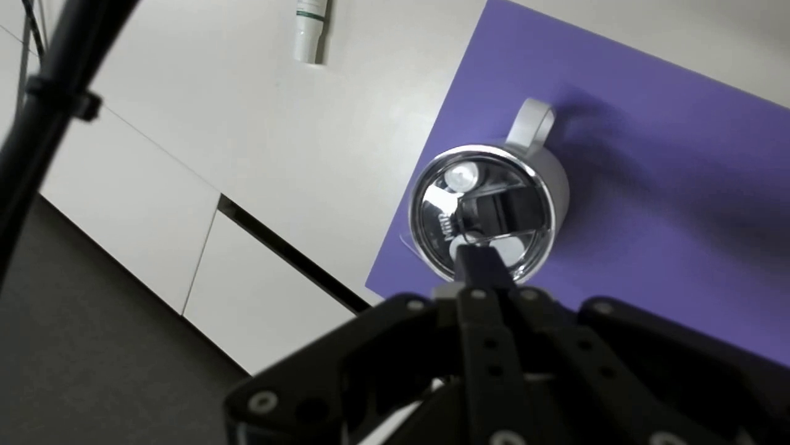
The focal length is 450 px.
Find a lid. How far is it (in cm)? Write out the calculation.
Pixel: (481, 199)
Edges: (409, 210), (553, 214)
Size in pixels = sqrt((553 - 409)^2 + (214 - 210)^2) = 144 px
Actual size: about 8.4 cm
Distance = focal length * actual size / size in pixels = 450 * 8.4 / 144 = 26.2 cm
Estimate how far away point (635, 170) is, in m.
0.312
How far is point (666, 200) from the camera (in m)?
0.308
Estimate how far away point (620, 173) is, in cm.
31.6
